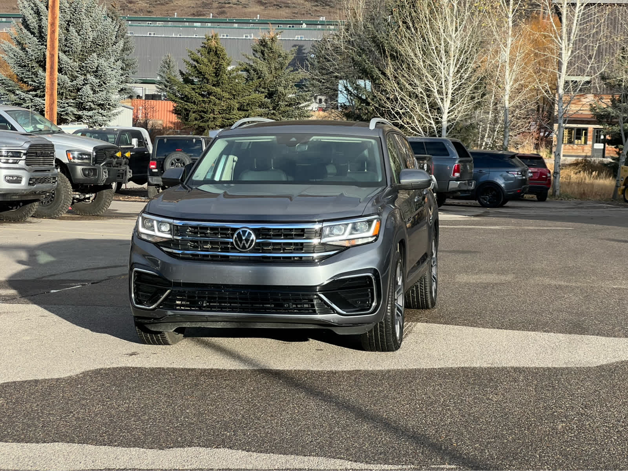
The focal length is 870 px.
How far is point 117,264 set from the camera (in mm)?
11250

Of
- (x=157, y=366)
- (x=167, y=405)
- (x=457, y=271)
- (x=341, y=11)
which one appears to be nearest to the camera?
(x=167, y=405)

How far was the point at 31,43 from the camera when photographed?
42.9 meters

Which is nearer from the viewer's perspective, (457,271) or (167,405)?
(167,405)

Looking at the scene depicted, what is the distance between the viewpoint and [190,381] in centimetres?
561

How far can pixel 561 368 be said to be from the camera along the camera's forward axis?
238 inches

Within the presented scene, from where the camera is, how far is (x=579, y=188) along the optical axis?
35.2 metres

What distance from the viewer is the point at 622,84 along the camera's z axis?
37.7m

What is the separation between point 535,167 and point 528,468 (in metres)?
26.8

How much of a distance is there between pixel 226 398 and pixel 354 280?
1.18 m

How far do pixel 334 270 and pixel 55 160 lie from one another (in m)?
12.7

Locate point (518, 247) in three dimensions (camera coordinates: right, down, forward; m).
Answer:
(3.32, 0.19, 14.19)

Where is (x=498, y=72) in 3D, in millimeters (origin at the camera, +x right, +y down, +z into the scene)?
(8576, -7592, 40562)

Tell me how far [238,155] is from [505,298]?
11.1ft

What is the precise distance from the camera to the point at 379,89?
4391 centimetres

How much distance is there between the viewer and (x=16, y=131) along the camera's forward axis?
53.1ft

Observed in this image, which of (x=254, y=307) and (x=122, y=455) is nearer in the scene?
(x=122, y=455)

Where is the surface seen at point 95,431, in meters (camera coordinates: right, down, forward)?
(-1.15, 1.03, 4.60)

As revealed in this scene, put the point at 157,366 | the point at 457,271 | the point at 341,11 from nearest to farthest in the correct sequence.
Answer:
the point at 157,366 → the point at 457,271 → the point at 341,11

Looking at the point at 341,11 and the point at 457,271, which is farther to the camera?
the point at 341,11

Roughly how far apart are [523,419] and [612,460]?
71 cm

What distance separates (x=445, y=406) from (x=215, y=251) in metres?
1.84

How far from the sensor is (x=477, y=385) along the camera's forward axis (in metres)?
5.58
